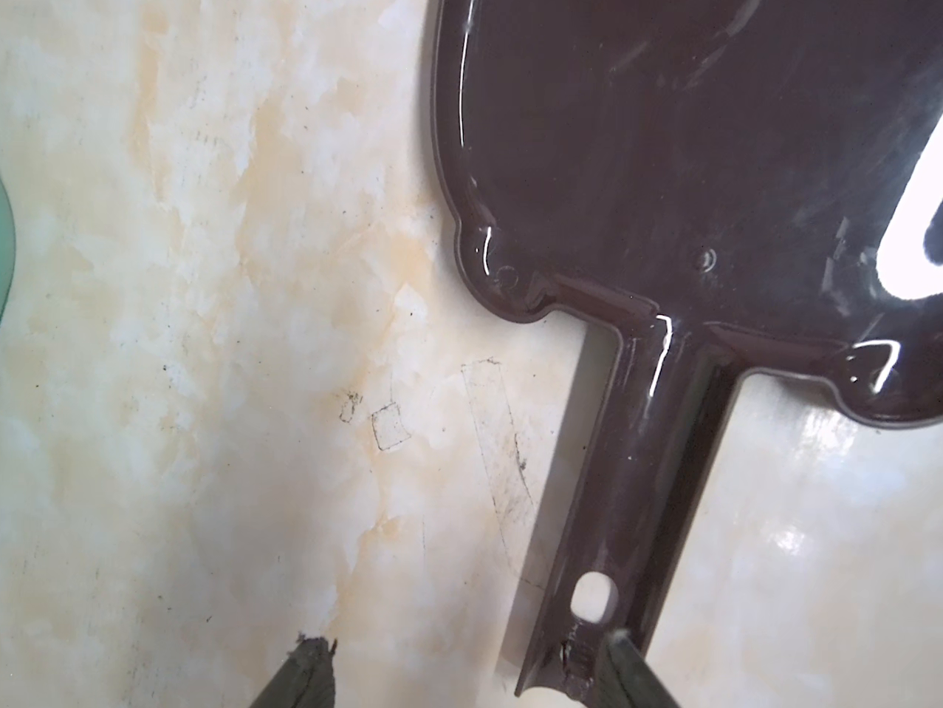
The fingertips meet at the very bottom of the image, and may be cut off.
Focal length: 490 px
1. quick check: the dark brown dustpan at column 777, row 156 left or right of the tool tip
right
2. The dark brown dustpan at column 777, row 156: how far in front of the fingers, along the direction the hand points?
2.9 in
